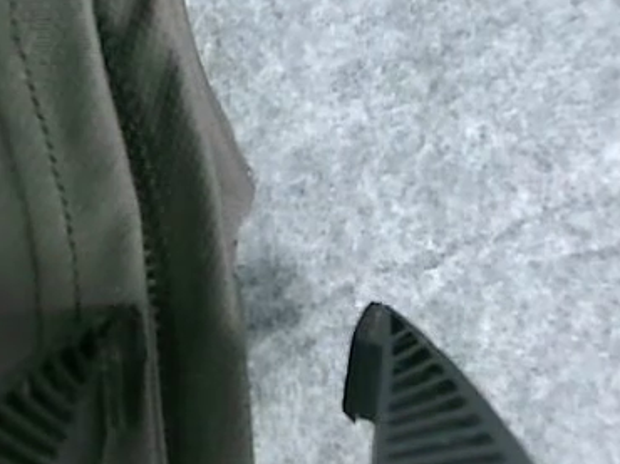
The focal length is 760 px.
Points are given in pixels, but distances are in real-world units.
Query: Pixel (411, 421) to pixel (465, 243), how far? Reply in plain English.
Result: My estimate is 2.1in.
Query: Pixel (465, 243) or pixel (15, 406): which one is farther away from the camera? Reply in plain English.
Result: My answer is pixel (465, 243).
Query: Range to pixel (69, 439)? Reply in plain English.
Result: I'd estimate 3.8in.
